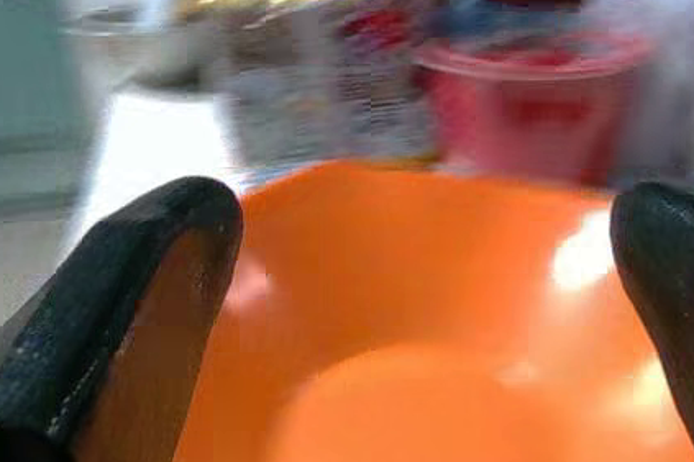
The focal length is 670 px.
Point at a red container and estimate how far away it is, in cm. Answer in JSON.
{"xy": [504, 102], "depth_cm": 36.6}
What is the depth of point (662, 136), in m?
0.405
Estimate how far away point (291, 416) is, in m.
0.231
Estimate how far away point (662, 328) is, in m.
0.088
